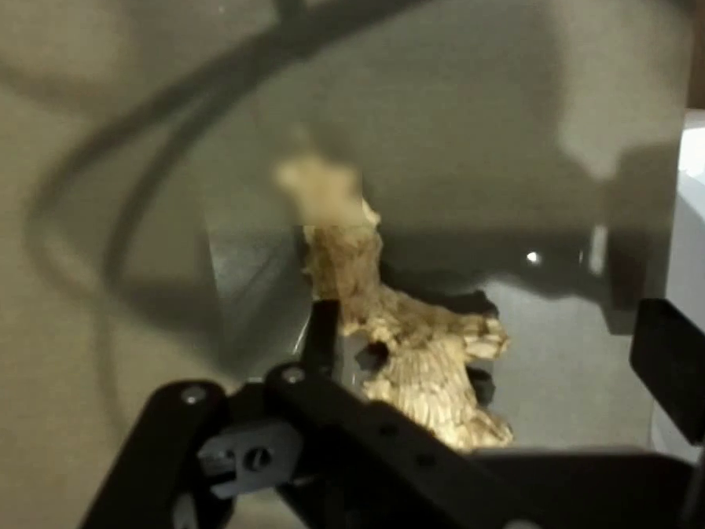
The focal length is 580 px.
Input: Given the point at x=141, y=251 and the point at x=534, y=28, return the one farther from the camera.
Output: point at x=141, y=251
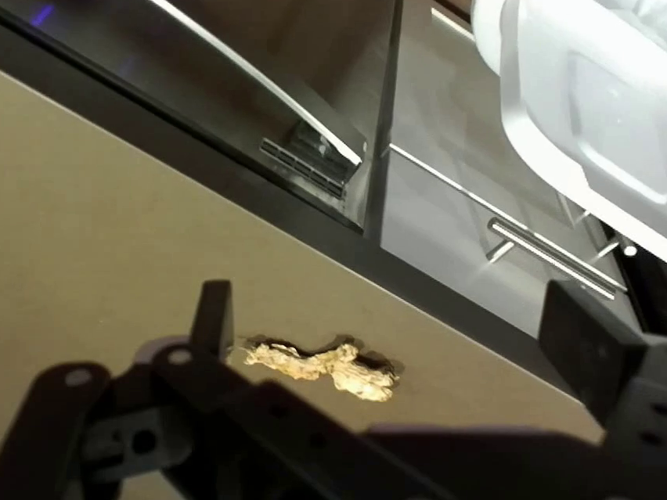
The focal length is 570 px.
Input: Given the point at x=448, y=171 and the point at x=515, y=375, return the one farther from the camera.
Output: point at x=448, y=171
